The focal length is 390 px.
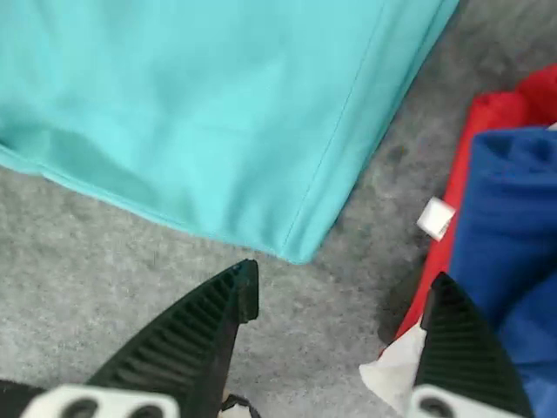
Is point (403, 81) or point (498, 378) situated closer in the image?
point (498, 378)

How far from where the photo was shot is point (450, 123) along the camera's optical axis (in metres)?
0.174

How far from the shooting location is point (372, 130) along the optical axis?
0.535 feet

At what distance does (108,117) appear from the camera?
0.554 ft

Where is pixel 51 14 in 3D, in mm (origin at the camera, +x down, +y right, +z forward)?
(-74, -89, 149)

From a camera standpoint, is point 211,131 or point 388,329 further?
point 388,329

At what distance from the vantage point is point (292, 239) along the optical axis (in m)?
0.188

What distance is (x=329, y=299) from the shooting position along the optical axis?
0.227 meters

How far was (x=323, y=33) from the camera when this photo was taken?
0.489ft

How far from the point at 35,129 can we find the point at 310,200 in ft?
0.406

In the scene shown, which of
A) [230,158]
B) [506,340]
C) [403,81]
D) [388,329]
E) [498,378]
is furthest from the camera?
[388,329]

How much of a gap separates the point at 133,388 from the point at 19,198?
168 millimetres

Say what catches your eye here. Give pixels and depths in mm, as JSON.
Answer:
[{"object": "blue shirt", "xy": [514, 226], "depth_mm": 110}, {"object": "small white tag", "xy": [432, 218], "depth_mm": 182}, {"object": "teal shirt", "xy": [192, 104], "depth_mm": 165}]

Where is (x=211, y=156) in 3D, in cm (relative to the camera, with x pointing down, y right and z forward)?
(-2.4, -3.4, 17.4)

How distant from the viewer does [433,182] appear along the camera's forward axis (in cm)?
18.7

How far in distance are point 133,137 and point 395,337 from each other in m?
0.169

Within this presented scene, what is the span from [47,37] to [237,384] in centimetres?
22.7

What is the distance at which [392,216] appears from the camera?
198 millimetres
